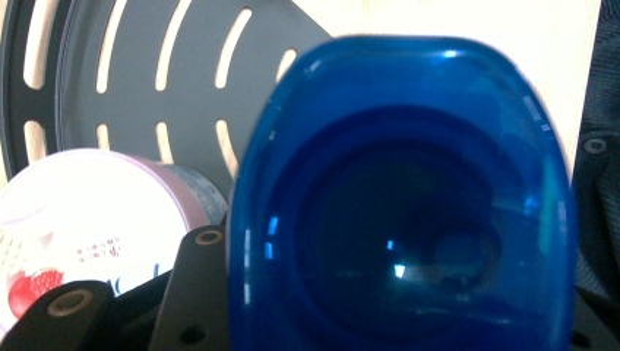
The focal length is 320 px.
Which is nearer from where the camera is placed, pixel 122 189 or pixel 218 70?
pixel 122 189

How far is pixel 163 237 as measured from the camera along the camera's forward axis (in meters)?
0.136

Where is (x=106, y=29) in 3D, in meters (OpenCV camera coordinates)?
(-0.137, -0.098, 0.212)

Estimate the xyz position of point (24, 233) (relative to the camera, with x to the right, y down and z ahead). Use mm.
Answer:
(-124, 25, 137)

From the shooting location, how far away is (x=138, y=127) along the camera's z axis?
0.209m

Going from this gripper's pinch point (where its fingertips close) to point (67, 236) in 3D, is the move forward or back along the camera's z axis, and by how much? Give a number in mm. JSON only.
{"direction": "forward", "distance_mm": 23}

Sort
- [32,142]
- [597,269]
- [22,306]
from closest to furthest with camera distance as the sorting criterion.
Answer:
[22,306]
[32,142]
[597,269]

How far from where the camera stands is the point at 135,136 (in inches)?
8.23

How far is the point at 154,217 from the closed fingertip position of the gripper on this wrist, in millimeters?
82

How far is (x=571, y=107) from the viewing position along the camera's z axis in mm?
205

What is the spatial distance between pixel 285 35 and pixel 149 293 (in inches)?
7.28

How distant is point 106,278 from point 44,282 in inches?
1.07

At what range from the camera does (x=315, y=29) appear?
0.684ft

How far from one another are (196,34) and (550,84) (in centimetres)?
23.6

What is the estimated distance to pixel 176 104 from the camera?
8.23 inches

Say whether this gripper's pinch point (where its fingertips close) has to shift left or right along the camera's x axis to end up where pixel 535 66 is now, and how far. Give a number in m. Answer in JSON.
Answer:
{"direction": "right", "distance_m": 0.139}

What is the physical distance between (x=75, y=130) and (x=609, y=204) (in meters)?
0.364

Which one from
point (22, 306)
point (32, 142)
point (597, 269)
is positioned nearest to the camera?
point (22, 306)

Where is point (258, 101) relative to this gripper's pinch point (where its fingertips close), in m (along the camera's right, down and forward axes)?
(-0.044, -0.055, 0.096)

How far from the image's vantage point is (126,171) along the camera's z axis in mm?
137

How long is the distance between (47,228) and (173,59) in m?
0.127

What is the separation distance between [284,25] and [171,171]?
12.2 centimetres

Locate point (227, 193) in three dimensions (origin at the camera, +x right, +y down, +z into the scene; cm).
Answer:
(-5.3, 1.2, 20.6)

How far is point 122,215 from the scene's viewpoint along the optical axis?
13.6cm

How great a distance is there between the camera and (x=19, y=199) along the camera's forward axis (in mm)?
137

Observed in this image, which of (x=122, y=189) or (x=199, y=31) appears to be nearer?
(x=122, y=189)

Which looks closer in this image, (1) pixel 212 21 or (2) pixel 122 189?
(2) pixel 122 189
